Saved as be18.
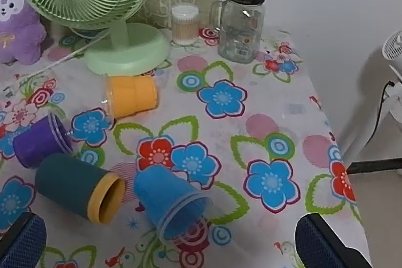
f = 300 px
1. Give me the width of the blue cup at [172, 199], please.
0.06 meters
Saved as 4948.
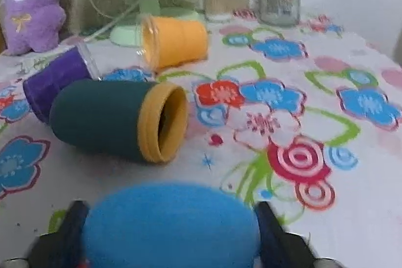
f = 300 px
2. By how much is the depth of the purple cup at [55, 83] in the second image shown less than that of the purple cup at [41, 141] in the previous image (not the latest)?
0.10 meters
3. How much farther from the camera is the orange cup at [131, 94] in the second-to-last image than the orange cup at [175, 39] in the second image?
0.09 meters
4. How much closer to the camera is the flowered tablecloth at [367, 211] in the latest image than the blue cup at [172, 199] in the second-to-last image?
0.14 meters
